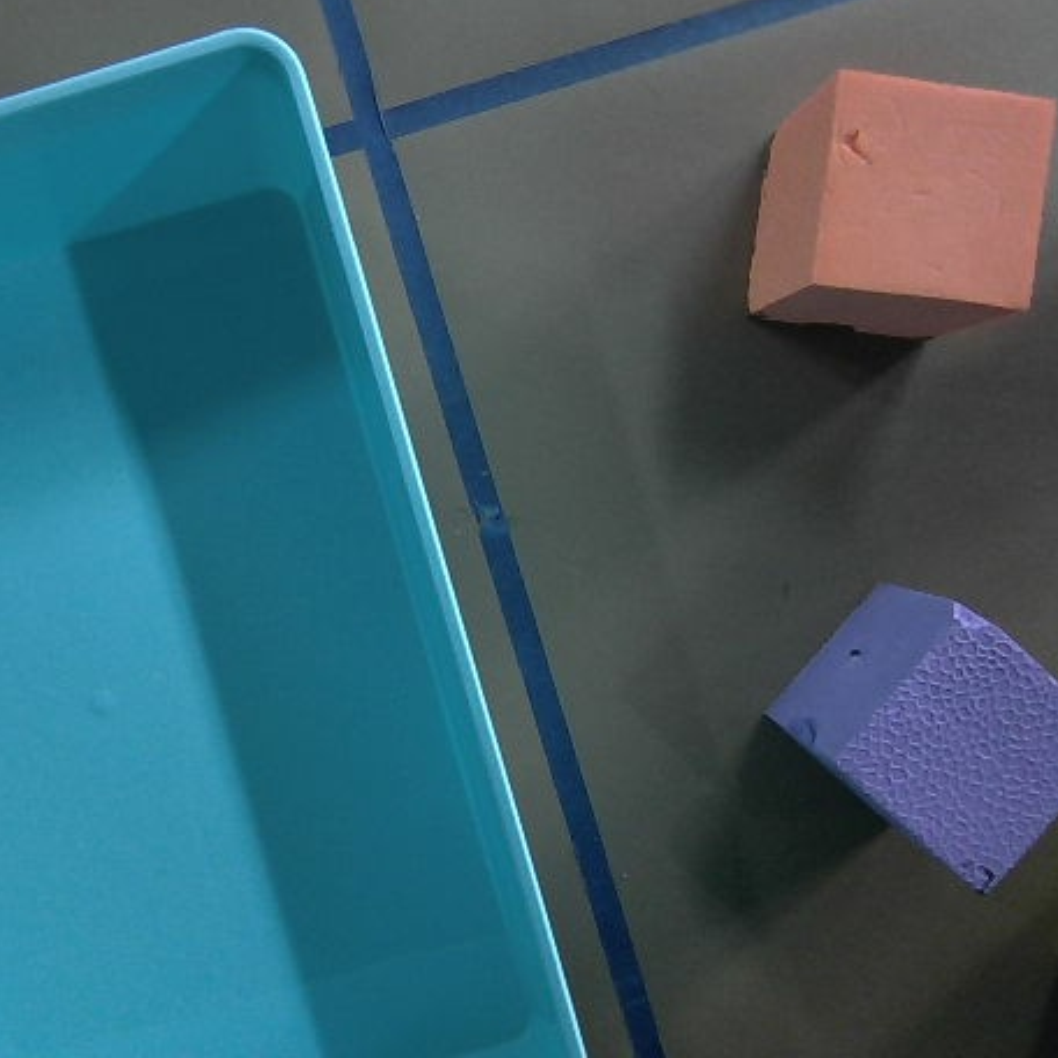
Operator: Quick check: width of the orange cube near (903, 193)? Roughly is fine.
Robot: 3 inches
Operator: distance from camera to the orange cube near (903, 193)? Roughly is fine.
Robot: 12 inches
